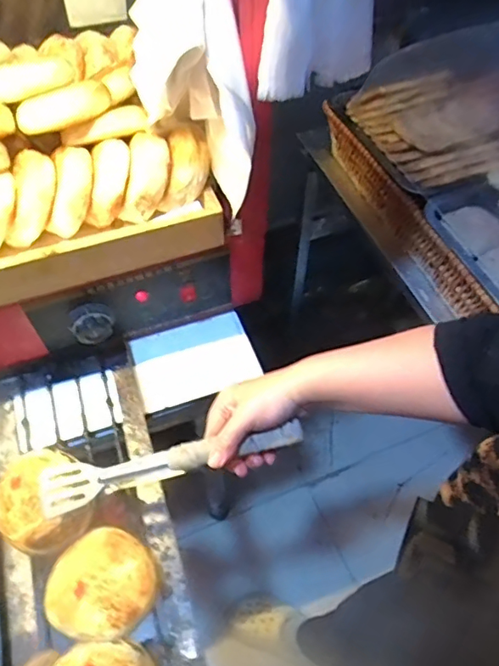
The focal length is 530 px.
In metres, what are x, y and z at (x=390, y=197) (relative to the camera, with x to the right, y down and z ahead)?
(0.231, -0.221, 0.863)

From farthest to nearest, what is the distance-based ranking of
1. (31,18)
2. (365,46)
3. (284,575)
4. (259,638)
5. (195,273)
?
(284,575)
(259,638)
(31,18)
(195,273)
(365,46)

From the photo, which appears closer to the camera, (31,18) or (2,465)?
(2,465)

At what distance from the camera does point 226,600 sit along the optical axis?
4.146 ft

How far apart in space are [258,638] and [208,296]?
880 millimetres

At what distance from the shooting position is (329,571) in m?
1.374

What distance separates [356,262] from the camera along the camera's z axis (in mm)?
1696

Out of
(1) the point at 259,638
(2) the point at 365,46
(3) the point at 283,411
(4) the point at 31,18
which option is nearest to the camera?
(2) the point at 365,46

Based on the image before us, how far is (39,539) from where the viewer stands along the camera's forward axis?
1.645 ft

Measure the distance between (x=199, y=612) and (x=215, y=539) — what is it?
0.576 ft

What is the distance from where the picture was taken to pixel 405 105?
0.875m

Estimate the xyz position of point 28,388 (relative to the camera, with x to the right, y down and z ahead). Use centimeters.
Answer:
(-27.5, 6.9, 65.8)

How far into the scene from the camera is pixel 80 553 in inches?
19.97

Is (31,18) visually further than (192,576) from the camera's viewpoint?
No

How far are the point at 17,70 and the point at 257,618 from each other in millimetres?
1143

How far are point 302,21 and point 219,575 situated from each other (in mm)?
1229

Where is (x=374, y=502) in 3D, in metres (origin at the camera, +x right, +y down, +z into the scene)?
(0.340, 0.459, 1.434)

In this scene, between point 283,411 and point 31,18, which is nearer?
point 283,411

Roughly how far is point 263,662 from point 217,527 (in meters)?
0.314

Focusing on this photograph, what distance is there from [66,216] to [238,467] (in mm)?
317

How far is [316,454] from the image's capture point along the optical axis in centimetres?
145.3

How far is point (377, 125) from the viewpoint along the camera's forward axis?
884 millimetres

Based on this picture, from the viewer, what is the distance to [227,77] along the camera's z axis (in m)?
0.423
